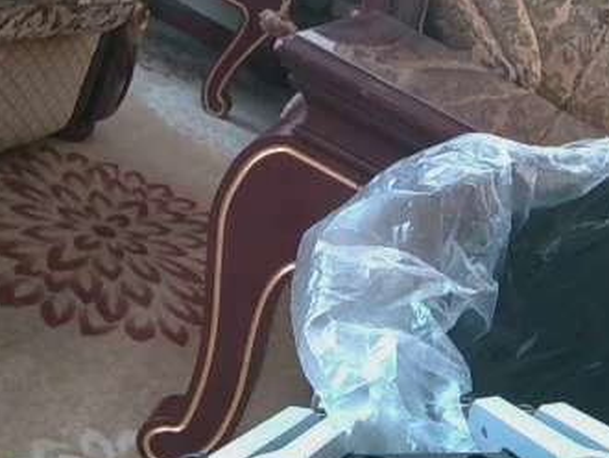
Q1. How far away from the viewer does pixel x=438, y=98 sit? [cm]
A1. about 69.9 cm

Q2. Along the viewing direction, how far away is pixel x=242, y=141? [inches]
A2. about 78.4 in

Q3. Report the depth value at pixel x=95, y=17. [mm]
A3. about 1112 mm

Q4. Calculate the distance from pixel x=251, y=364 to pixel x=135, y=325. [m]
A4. about 0.330 m

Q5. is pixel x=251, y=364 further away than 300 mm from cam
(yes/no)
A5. yes

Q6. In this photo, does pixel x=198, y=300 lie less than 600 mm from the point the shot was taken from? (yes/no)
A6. no

